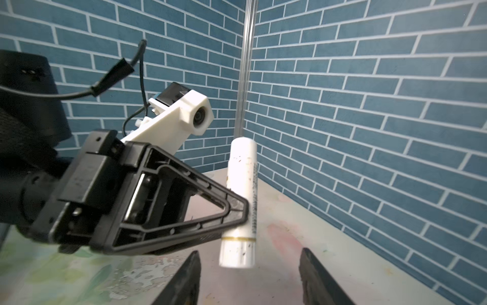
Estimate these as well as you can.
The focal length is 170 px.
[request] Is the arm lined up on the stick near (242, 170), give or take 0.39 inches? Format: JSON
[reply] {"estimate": false}
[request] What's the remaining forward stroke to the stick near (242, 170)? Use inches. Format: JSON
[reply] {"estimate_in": 2.1}
